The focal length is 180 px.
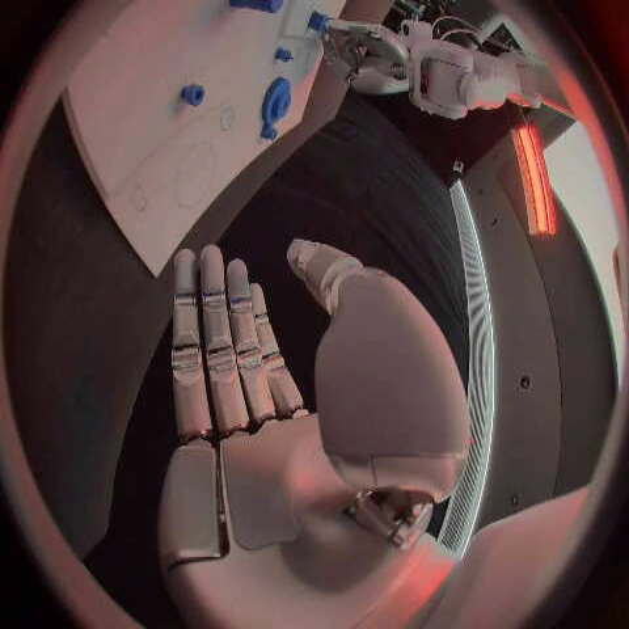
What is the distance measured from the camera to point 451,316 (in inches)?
46.32

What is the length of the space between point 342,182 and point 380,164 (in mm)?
557

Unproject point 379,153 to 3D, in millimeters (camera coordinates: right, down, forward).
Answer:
(593, -1087, 1196)

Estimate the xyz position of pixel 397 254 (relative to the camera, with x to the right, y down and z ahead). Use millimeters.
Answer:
(550, -297, 1000)

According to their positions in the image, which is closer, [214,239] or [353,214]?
[214,239]

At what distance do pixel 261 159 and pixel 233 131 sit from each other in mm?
140

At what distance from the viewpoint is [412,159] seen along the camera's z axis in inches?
58.72

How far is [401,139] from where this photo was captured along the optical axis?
1516 millimetres

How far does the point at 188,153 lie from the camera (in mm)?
121

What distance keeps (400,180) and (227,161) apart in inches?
61.65

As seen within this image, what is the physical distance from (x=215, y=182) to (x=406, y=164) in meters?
1.950

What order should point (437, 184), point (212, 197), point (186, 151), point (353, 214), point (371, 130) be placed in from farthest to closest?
1. point (437, 184)
2. point (371, 130)
3. point (353, 214)
4. point (212, 197)
5. point (186, 151)

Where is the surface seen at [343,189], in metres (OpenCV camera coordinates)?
(0.201, -0.578, 0.916)

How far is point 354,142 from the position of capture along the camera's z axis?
42.81 inches

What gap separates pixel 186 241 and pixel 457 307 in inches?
72.05

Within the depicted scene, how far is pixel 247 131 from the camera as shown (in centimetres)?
18.6

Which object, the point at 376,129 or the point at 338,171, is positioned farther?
the point at 376,129

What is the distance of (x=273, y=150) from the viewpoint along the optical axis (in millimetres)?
309

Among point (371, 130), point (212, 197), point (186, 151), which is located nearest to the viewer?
point (186, 151)

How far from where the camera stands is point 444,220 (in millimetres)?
1491

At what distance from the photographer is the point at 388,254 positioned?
96.3 centimetres

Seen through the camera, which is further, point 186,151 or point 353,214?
point 353,214

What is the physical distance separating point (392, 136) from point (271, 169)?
192.3 centimetres
